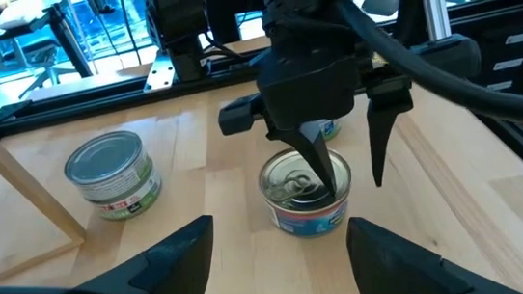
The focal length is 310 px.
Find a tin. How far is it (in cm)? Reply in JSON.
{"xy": [306, 210], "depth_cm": 26.6}
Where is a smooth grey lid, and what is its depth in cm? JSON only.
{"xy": [109, 152], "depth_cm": 34.1}
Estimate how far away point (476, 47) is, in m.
0.186
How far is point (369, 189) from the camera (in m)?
0.316
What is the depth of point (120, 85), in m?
0.561
